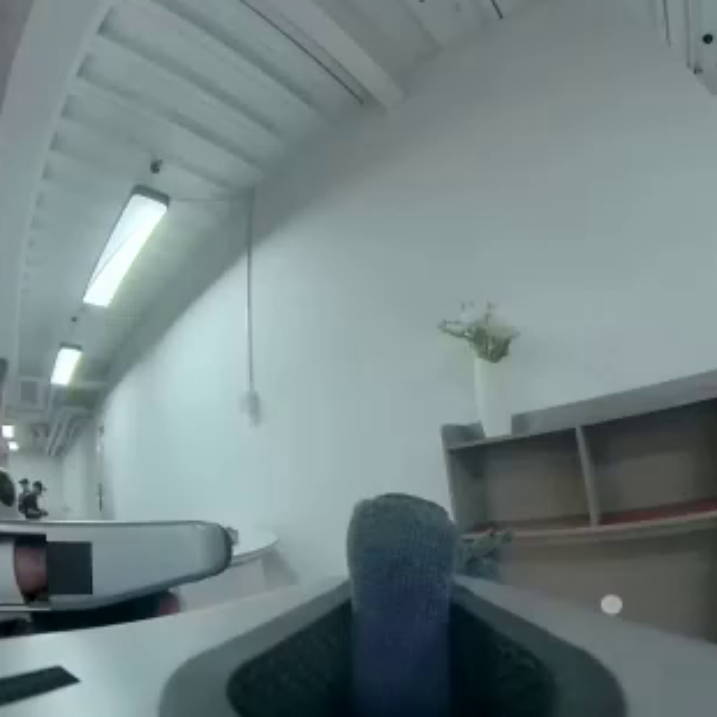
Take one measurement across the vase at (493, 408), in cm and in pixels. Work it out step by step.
Real span ~ 17.0 cm
Edges: (487, 362), (498, 435)
Span in pixels = sqrt((498 - 487)**2 + (435 - 362)**2) = 74 px
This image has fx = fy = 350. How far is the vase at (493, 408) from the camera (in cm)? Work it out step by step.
Distance = focal length * real span / span in pixels = 350 * 17.0 / 74 = 80.4 cm
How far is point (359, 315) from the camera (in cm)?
119.2
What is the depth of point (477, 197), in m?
0.969
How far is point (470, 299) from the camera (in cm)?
96.0
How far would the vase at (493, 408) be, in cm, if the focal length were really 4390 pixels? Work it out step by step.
Distance = focal length * real span / span in pixels = 4390 * 17.0 / 74 = 1008.5 cm
